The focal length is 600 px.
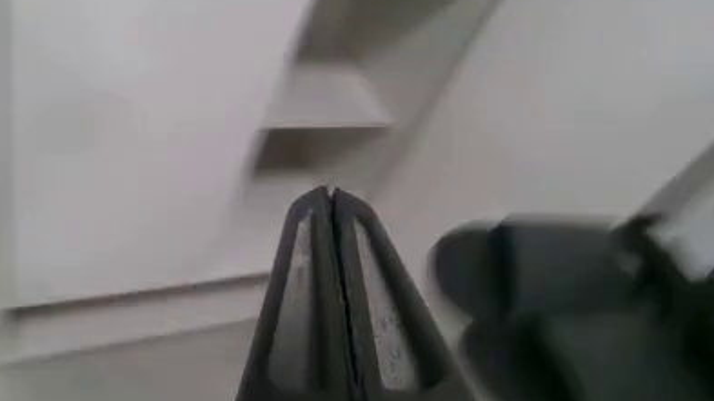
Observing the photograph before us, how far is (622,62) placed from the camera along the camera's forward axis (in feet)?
1.626

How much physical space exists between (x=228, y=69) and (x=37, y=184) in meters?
0.150

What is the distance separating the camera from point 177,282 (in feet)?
1.780

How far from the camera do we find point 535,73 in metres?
0.527

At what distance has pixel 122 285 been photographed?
50.0cm

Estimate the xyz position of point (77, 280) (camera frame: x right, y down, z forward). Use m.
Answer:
(-0.232, 0.066, 0.461)

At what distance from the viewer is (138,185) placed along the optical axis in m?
0.427

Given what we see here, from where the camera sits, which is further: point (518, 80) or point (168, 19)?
point (518, 80)

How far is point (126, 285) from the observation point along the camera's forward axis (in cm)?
50.3

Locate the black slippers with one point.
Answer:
(556, 318)

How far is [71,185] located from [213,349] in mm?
387

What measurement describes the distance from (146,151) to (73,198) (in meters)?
0.062

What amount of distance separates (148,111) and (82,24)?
0.078 m

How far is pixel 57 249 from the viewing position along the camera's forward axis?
0.423m

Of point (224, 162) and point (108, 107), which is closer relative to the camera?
point (108, 107)

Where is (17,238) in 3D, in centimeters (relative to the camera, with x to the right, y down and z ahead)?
(-24.2, 2.7, 39.3)

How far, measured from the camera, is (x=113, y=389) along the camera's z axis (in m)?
0.628
